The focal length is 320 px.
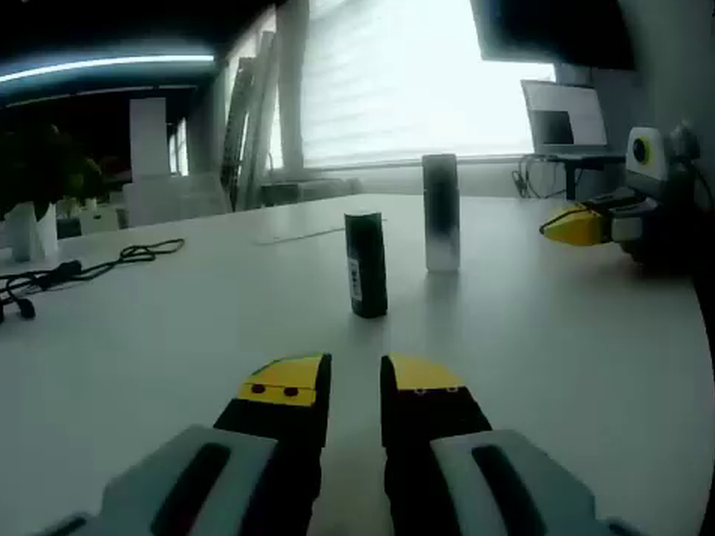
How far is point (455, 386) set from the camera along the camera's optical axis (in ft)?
0.30

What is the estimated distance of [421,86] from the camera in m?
1.38

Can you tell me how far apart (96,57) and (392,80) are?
10.988ft

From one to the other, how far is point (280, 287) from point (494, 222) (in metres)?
0.41

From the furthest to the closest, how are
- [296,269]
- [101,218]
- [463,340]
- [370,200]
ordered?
[101,218] → [370,200] → [296,269] → [463,340]

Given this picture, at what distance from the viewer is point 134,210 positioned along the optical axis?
1.11m

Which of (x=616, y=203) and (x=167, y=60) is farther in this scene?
(x=167, y=60)

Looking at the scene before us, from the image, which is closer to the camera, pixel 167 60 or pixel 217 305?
pixel 217 305

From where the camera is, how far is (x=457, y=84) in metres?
1.24

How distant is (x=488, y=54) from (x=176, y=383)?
102.4cm

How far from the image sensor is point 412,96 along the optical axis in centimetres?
144.4

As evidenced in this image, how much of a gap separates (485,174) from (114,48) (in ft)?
12.37

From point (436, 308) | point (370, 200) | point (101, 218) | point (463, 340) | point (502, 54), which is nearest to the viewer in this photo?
point (463, 340)

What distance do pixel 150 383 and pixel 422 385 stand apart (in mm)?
163

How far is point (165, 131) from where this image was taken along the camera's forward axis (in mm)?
4195

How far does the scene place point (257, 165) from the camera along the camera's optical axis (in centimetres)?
204.7

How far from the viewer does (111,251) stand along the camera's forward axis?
20.43 inches

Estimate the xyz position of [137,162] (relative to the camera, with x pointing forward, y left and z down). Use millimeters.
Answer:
(3984, 3527, -1544)

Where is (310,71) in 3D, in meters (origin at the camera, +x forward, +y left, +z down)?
(1.982, 0.342, -1.424)

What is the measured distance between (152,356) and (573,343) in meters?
0.28

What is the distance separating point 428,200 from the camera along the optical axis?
1.020 ft

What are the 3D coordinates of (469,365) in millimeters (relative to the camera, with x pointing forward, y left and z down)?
(173, -65, 59)

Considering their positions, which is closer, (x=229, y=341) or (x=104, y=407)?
(x=104, y=407)
